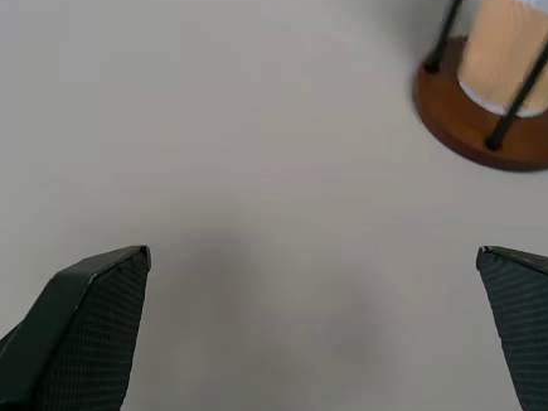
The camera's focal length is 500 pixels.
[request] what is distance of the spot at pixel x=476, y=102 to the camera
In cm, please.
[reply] 28.5 cm.
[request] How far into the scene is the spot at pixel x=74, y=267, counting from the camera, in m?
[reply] 0.084 m.
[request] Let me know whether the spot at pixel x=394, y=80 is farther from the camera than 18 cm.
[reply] Yes.
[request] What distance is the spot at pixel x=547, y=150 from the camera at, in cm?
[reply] 26.9 cm.
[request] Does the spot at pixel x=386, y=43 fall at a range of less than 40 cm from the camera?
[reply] Yes.
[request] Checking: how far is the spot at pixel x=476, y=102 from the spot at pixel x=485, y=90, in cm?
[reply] 1.4 cm.
